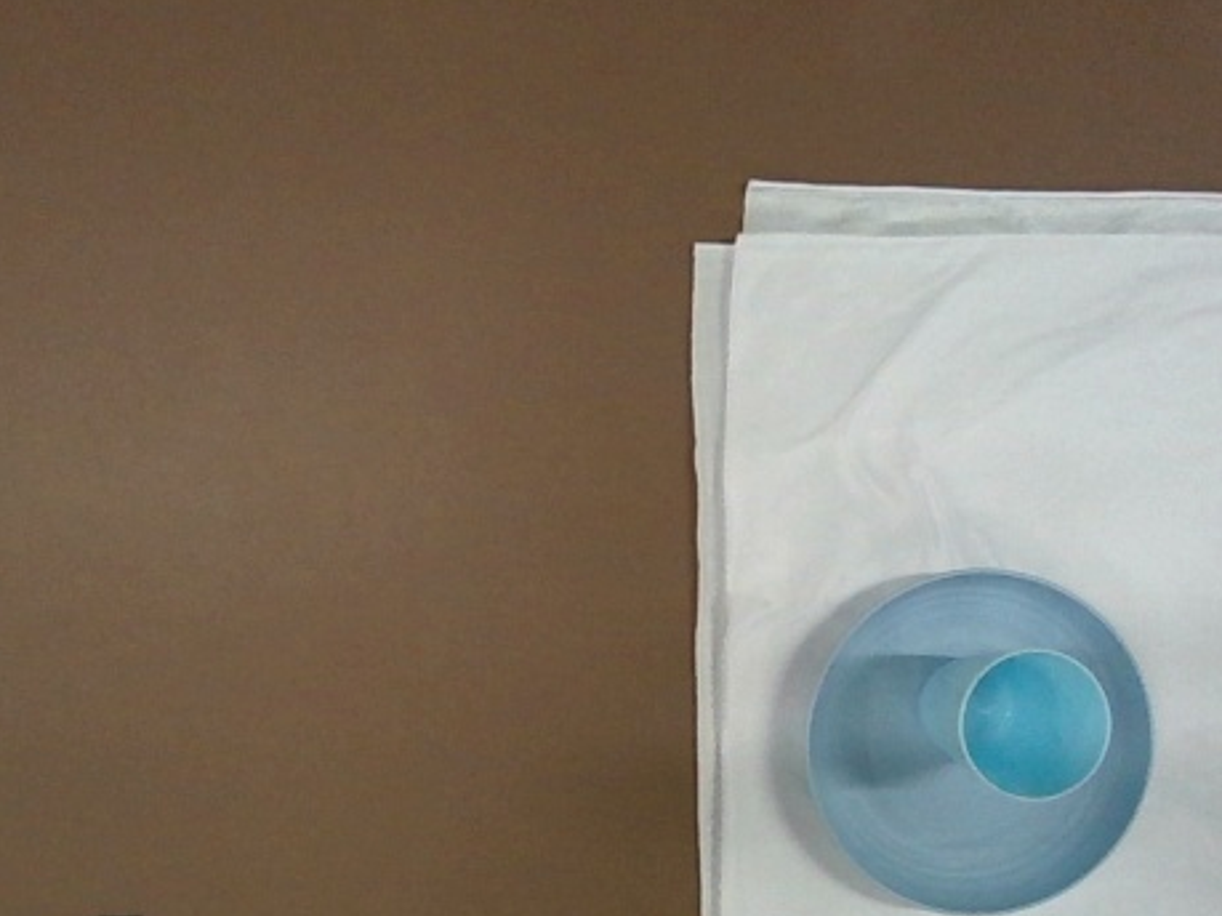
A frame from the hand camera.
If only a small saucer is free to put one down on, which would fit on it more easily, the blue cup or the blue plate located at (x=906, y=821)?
the blue cup

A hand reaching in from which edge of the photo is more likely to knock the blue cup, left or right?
right

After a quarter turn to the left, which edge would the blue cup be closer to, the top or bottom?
top

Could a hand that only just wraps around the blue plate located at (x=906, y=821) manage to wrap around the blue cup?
yes

